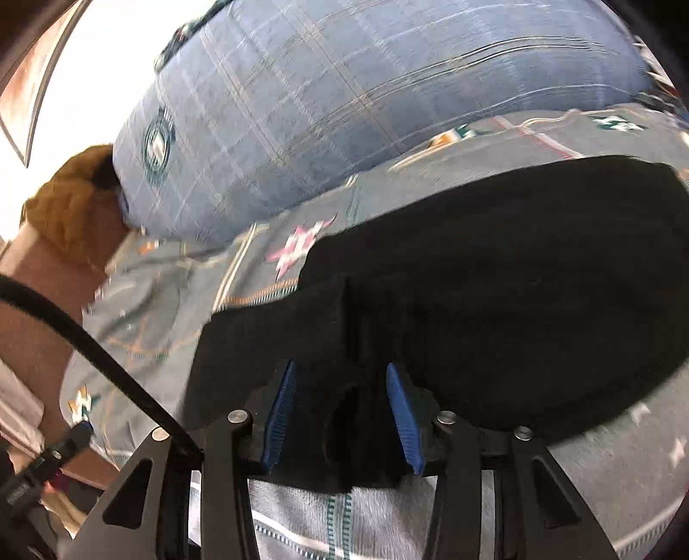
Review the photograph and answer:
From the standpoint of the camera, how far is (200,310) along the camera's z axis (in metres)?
0.363

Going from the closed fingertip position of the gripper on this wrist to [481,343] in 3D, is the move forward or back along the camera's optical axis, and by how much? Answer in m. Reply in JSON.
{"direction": "back", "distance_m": 0.027}

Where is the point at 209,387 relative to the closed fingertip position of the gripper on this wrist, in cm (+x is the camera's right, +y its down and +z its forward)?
(-9.7, 2.9, 4.0)

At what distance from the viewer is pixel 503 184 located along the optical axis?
0.124 meters

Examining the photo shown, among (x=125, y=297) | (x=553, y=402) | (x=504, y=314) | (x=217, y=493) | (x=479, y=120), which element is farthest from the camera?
(x=125, y=297)

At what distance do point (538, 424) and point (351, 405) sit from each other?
0.272ft

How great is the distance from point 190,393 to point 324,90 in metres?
0.405

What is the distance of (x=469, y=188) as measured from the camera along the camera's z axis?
5.40 inches

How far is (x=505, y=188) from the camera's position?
12.2 cm

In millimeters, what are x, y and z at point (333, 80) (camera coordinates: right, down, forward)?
(-10, -310, 285)

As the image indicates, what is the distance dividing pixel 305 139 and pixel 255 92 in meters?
0.126

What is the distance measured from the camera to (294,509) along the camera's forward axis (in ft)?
0.409

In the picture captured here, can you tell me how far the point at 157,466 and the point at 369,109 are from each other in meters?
0.414

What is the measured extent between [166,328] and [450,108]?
1.902 feet

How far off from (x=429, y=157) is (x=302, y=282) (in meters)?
0.218

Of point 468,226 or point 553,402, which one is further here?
point 468,226

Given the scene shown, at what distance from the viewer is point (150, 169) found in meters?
0.425

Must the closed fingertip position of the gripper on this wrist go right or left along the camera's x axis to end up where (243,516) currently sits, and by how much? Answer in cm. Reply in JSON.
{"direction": "left", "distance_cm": 2.3}

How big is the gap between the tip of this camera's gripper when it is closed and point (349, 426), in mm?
29

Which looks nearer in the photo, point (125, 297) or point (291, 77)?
point (291, 77)

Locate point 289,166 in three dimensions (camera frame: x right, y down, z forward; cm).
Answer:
(-8.2, -20.9, 38.2)

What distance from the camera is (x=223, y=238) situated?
502 millimetres

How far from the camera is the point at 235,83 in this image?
30.5 cm

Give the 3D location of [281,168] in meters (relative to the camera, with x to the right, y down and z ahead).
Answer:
(-0.096, -0.209, 0.385)

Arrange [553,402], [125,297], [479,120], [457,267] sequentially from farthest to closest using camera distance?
1. [125,297]
2. [479,120]
3. [457,267]
4. [553,402]

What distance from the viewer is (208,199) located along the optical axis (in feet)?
1.442

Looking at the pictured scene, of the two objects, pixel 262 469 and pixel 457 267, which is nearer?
pixel 262 469
